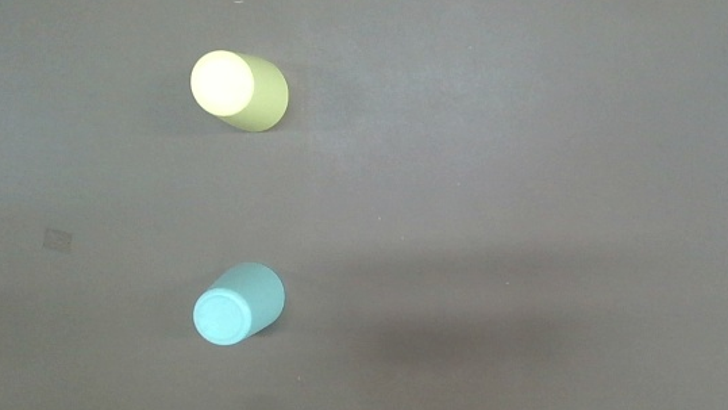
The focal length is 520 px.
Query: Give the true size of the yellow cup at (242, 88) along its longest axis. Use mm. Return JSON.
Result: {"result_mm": 98}
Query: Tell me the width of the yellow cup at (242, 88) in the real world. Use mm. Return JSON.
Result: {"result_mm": 65}
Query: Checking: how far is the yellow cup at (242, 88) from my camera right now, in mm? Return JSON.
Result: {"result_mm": 454}
